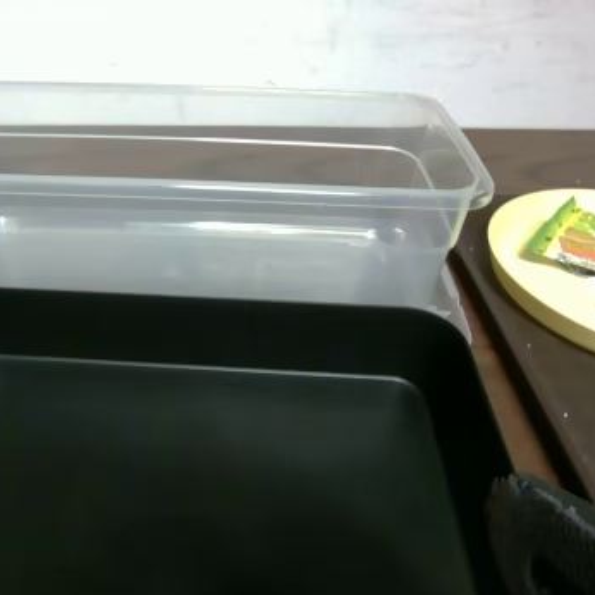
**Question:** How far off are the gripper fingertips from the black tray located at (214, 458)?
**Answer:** About 16.4 centimetres.

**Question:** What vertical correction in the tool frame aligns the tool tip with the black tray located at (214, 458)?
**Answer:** 10.1 centimetres down.

